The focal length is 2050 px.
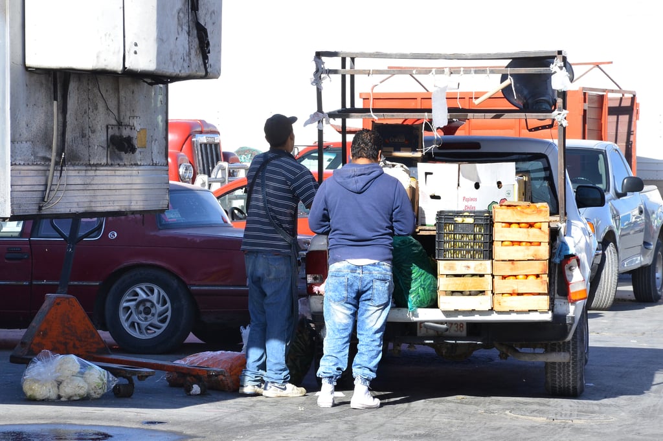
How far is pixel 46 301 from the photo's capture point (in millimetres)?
15477

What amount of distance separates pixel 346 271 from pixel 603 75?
39.6 metres

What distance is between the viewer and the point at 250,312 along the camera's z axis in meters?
15.2

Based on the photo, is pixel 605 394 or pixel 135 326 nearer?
pixel 605 394

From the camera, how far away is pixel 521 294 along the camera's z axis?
13.7 m

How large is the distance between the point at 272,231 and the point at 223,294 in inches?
153

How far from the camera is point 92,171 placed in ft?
42.6

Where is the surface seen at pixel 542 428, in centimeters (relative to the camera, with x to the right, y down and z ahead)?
(135, 133, 1306)

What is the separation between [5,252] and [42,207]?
22.0 ft

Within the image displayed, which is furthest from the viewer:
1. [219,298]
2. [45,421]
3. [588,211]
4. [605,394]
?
[588,211]

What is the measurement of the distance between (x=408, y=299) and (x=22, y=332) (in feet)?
31.6

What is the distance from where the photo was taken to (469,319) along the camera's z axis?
45.3 ft

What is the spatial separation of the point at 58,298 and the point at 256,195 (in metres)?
1.69

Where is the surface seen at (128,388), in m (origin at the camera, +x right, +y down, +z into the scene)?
(-1.45, 1.20, 14.61)

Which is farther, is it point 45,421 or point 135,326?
point 135,326

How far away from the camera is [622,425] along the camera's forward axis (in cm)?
1336

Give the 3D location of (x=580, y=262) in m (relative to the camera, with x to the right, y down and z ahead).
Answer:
(1.74, 0.30, 14.30)

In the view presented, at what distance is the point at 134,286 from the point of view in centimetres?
1875

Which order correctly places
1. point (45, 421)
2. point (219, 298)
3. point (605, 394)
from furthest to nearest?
point (219, 298) → point (605, 394) → point (45, 421)

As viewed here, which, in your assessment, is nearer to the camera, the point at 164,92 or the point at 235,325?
the point at 164,92

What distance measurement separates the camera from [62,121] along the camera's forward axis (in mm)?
12539

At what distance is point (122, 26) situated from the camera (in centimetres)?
1217

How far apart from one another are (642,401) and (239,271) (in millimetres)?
4911
